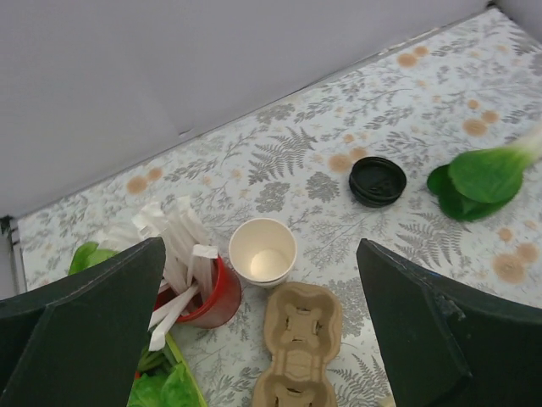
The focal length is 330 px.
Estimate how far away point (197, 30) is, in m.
0.509
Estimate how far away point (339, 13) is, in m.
0.598
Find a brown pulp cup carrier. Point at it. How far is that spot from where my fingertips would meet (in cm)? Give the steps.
Where the fingertips would meet: pixel (261, 246), depth ≈ 14.9 cm
Brown pulp cup carrier: pixel (303, 313), depth ≈ 49.3 cm
Forward = object depth − fingertip depth = 49.3 − 14.9 = 34.4 cm
Right of the fingertips ≈ 6.0 cm
Down from the fingertips ≈ 14.0 cm
Total distance = √(forward² + right² + down²) = √(34.4² + 6.0² + 14.0²) = 37.6 cm
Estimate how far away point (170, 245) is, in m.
0.374
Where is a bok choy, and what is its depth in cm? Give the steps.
Location: (480, 180)
Edges: (482, 149), (505, 204)
Apparent size = √((505 − 482)² + (204 − 149)²) = 60 px
Physical size ≈ 9.3 cm
Distance from the camera = focal length × physical size ÷ apparent size = 330 × 9.3 ÷ 60 = 51.2 cm
